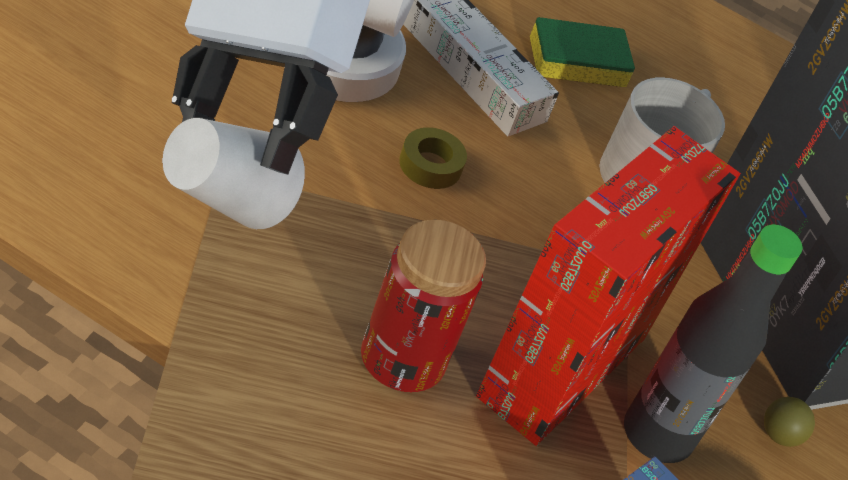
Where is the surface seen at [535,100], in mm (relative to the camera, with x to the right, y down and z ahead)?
(102, -128, 1295)

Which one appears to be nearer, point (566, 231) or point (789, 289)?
point (566, 231)

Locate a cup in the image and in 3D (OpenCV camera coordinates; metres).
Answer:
(231, 172), at (-0.132, -0.046, 0.972)

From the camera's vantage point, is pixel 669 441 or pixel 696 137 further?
pixel 696 137

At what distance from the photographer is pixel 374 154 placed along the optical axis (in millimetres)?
1255

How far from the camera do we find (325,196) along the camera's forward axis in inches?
47.48

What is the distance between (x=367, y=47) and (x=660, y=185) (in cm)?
37.2

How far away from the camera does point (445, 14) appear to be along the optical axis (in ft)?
4.420

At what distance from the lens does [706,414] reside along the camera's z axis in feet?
3.470

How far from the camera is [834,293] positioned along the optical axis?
1.114 m

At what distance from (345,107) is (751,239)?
0.379 meters

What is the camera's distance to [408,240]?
101.2 cm

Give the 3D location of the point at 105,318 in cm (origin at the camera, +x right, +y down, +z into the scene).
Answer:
(-24.5, 6.0, 108.8)

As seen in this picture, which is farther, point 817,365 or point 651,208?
point 817,365

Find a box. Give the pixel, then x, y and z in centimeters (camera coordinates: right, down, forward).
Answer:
[604, 282], at (12.1, 2.9, 95.2)

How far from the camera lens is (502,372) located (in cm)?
106.7

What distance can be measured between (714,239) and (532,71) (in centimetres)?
23.1

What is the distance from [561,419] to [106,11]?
0.563 meters

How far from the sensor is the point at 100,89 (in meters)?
1.227
